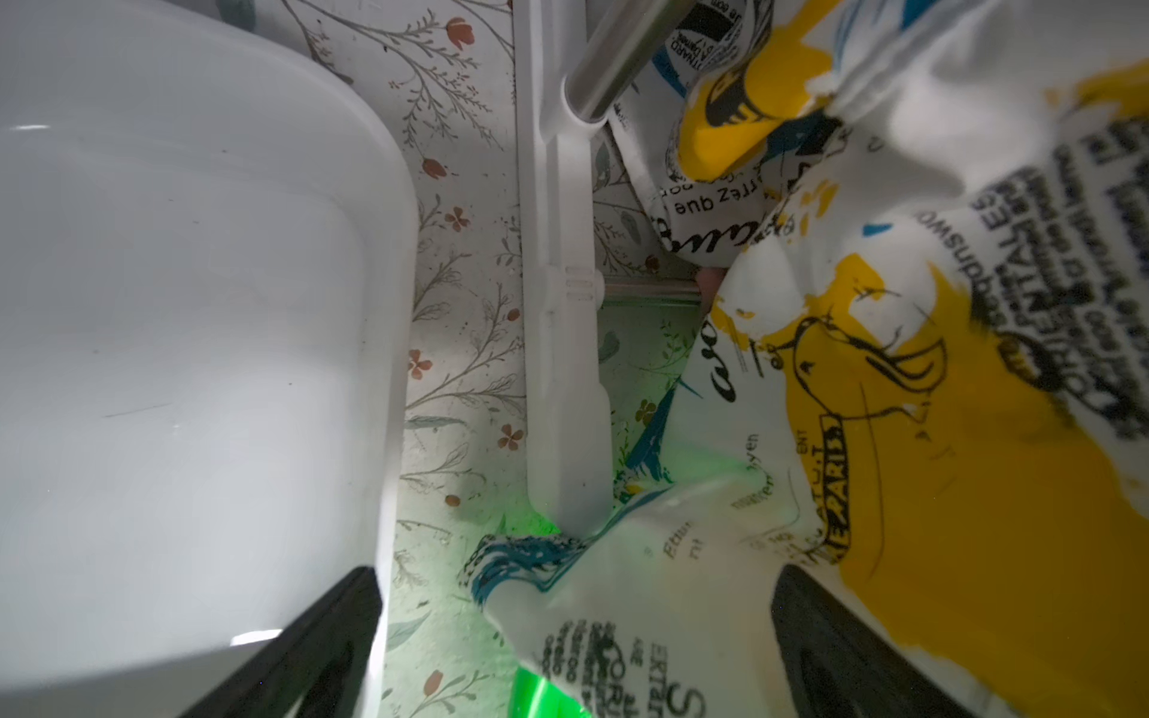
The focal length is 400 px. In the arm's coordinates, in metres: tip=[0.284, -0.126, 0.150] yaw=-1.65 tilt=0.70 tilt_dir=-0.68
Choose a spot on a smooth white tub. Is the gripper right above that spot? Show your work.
Smooth white tub: at (187, 310)
Spot straight below the gripper: (468, 482)
Offset right in the image ≈ -0.114 m
Offset up in the image ≈ 0.075 m
Image right, in the arm's axes = (cos(yaw), sin(yaw)) = (cos(-1.65), sin(-1.65)) = (-0.079, -0.997)
Image up, in the arm's axes = (-sin(yaw), cos(yaw)) = (0.997, -0.079)
Move = offset right × image right + offset up × image up = -0.114 × (-0.079, -0.997) + 0.075 × (0.997, -0.079) = (0.084, 0.108) m
Target = tip + move = (0.284, -0.126) + (0.084, 0.108) = (0.368, -0.018) m
Length of the move = √(0.084² + 0.108²) = 0.137 m
Lined up (within 0.02 m)? 0.137 ≥ 0.02, so no
